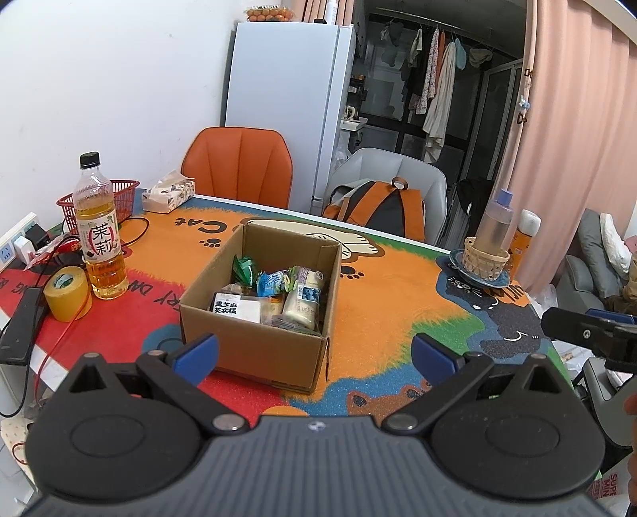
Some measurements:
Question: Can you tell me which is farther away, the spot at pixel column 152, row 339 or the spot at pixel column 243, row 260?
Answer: The spot at pixel column 243, row 260.

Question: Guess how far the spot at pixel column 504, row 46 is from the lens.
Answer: Roughly 1917mm.

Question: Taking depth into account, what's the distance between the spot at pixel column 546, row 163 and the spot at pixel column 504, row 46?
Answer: Roughly 1756mm.

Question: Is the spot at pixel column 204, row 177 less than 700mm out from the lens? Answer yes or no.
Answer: No.

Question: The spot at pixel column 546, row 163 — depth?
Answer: Roughly 1351mm.

